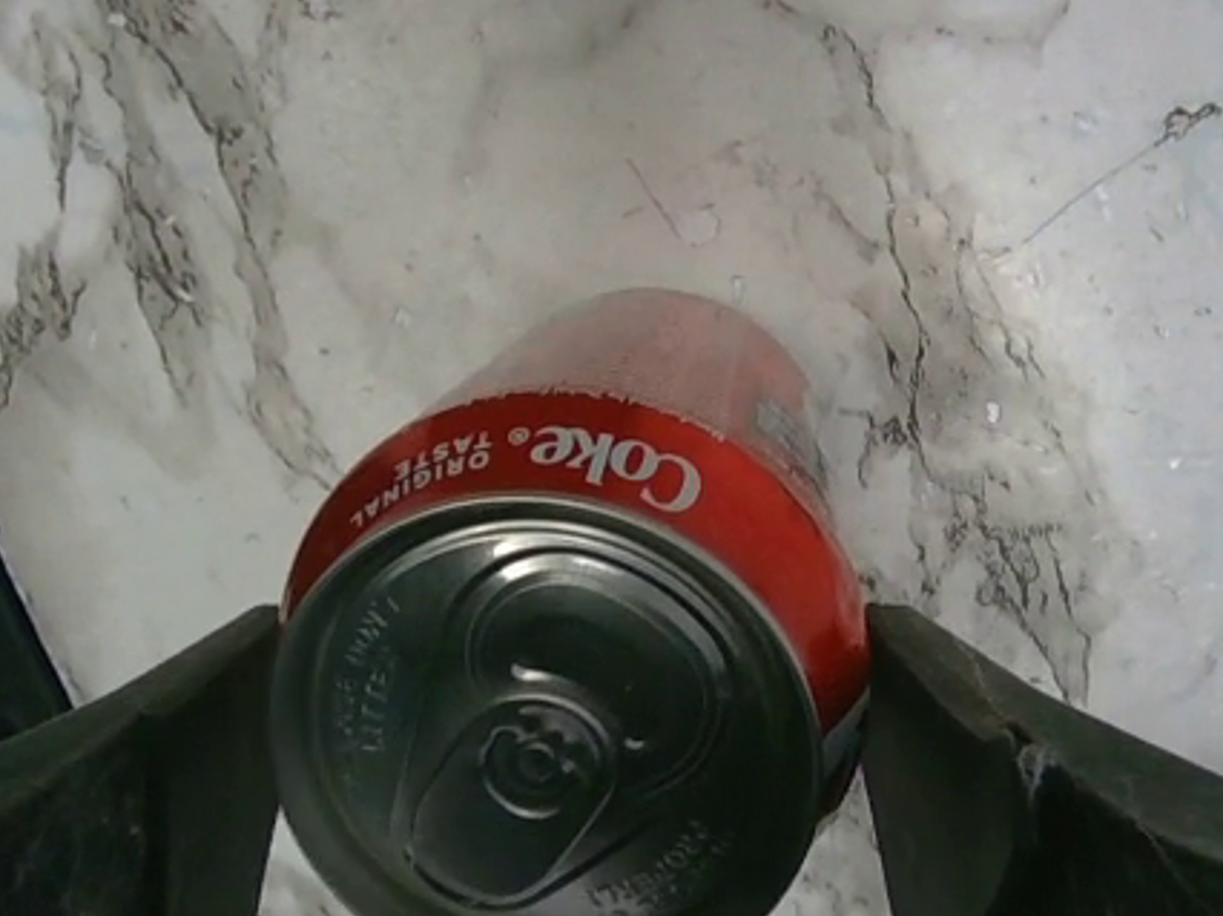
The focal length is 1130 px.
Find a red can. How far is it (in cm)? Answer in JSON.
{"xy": [572, 673], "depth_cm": 10.4}
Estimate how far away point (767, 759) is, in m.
0.11
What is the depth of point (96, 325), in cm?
22.3
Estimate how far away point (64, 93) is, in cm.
21.1
